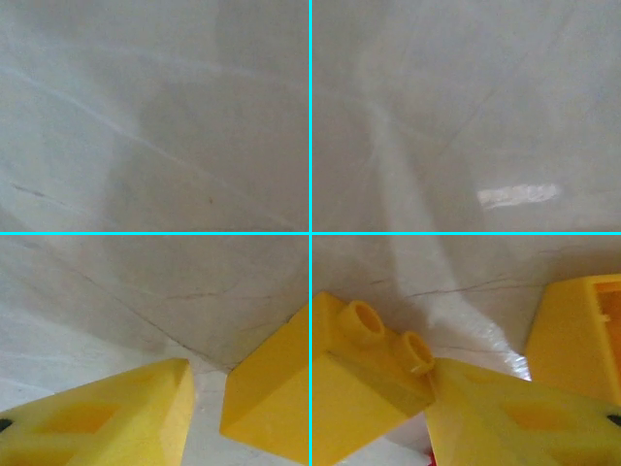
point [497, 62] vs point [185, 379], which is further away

point [185, 379]

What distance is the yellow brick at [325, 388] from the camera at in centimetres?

7.8

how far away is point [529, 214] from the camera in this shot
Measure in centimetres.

7.4

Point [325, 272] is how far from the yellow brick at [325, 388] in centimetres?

2.4

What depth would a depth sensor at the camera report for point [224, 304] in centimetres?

8.4

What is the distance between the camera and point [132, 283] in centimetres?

8.0

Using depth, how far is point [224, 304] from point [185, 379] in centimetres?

2.0

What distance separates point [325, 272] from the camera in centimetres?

8.0

